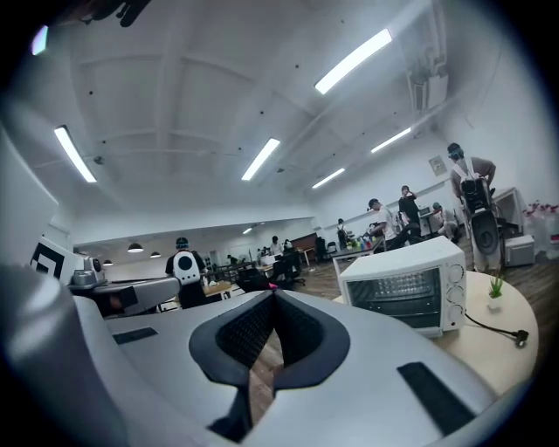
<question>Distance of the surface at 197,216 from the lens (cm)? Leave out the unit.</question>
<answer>295.2</answer>
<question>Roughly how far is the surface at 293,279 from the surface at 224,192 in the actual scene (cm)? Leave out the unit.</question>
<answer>313.8</answer>
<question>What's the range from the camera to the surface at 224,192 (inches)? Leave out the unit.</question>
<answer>139.8</answer>
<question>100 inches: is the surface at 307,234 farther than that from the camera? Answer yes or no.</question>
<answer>yes</answer>
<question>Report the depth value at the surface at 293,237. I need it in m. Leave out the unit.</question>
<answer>6.127</answer>
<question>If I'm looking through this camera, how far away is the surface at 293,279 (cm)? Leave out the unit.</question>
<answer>357.3</answer>
